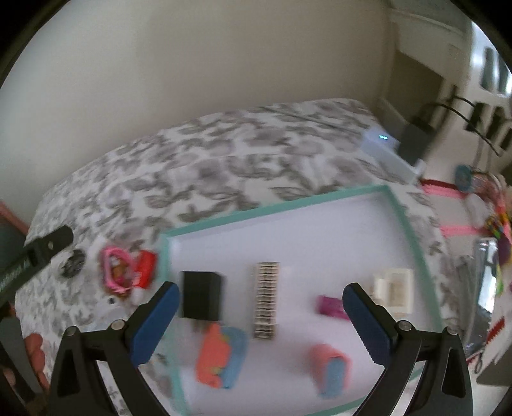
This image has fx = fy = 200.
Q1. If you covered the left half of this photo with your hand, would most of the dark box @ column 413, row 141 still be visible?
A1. Yes.

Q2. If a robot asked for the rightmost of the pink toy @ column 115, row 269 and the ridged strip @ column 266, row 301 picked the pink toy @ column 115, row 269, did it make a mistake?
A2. Yes.

